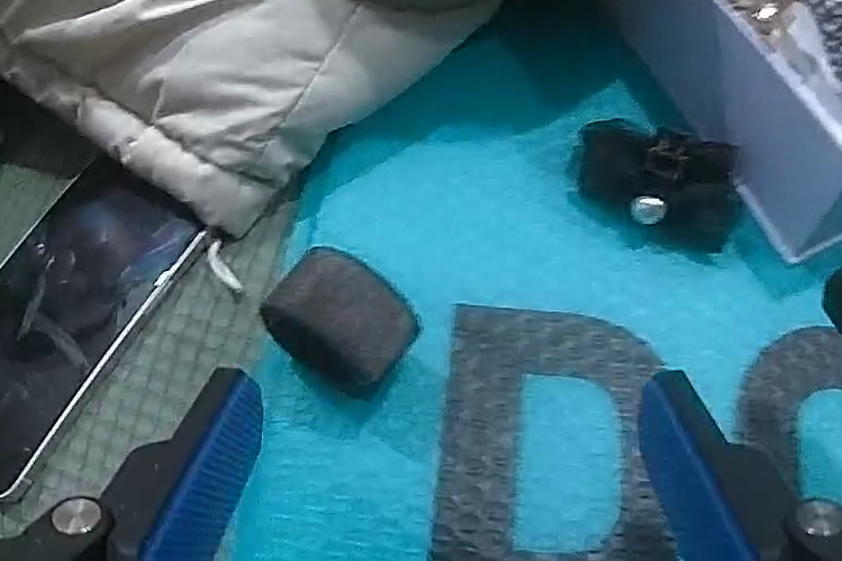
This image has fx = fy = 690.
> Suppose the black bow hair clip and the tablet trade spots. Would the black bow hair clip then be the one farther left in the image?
yes
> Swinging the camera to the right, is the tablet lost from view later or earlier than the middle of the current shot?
earlier
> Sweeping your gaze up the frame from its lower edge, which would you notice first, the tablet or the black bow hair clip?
the tablet
